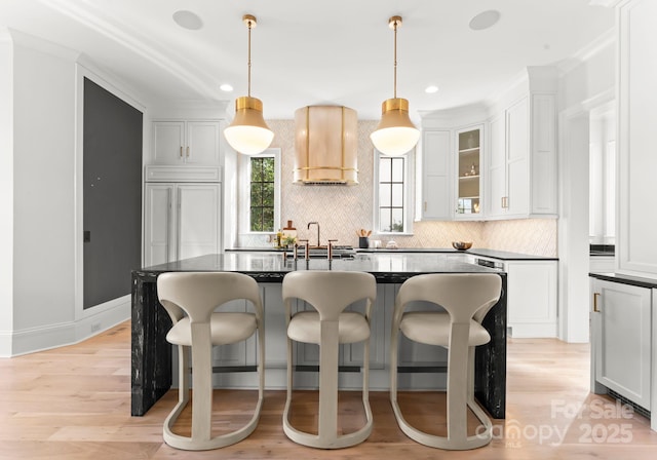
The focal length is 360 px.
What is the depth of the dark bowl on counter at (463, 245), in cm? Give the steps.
Endpoints: (452, 245), (472, 245)
Physical span ≈ 27.5 cm
Span in pixels = 472 - 452 = 20 px
Depth = focal length × physical span / span in pixels = 360 × 27.5 / 20 = 495.0 cm
